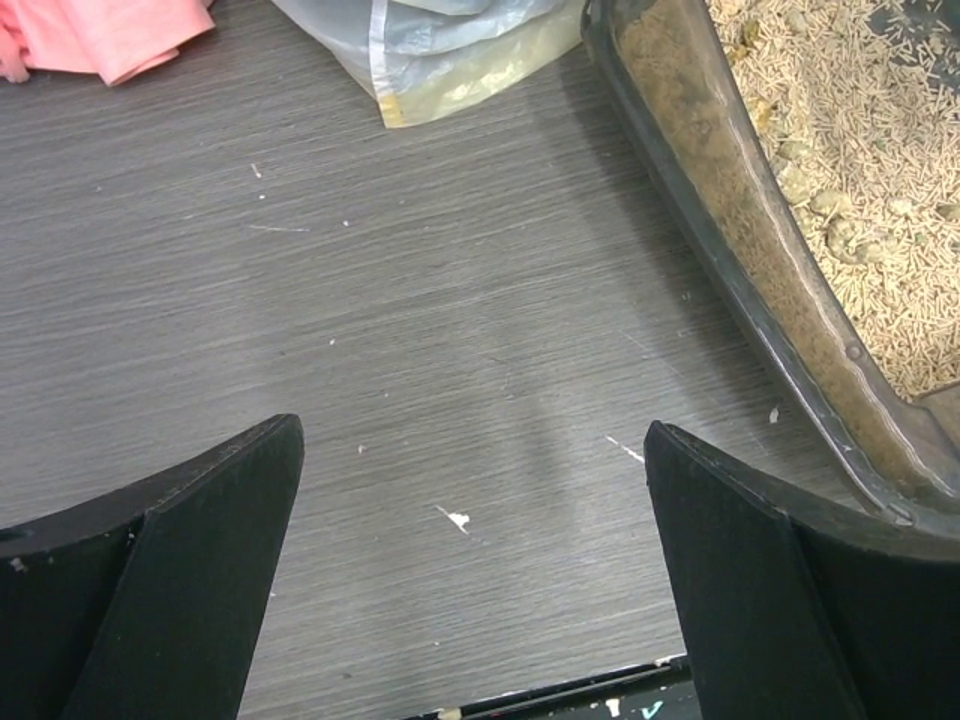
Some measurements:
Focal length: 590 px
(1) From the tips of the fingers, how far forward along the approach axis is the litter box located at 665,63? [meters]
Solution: 0.20m
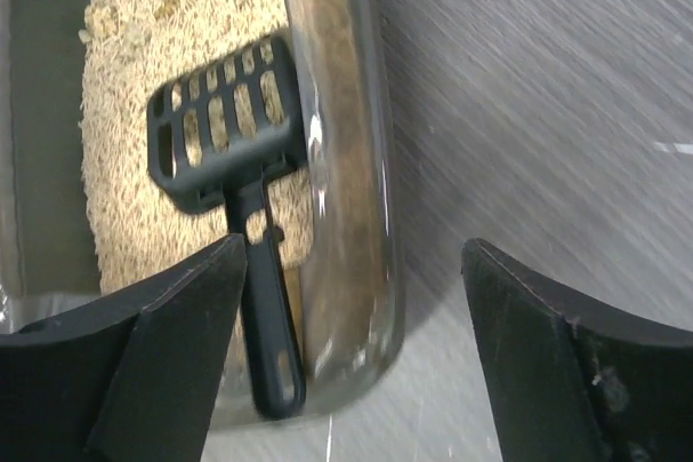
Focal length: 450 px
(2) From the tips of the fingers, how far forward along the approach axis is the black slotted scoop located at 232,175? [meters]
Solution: 0.07m
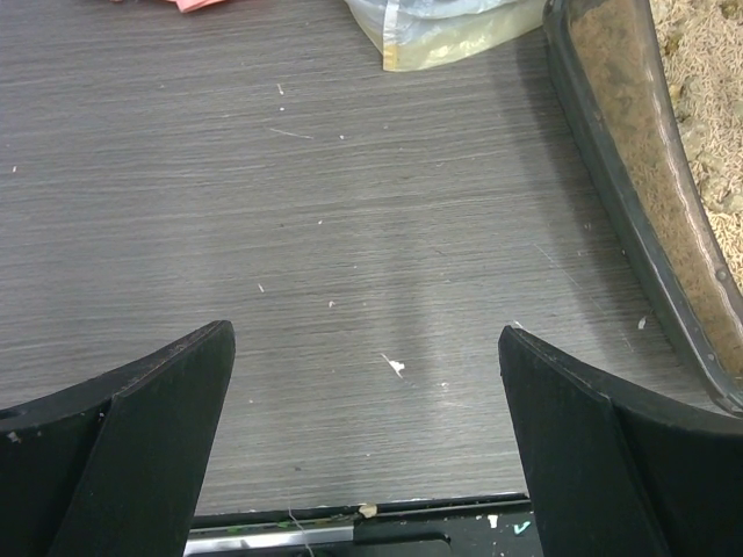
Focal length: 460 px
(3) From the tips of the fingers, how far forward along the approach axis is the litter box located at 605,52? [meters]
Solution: 0.21m
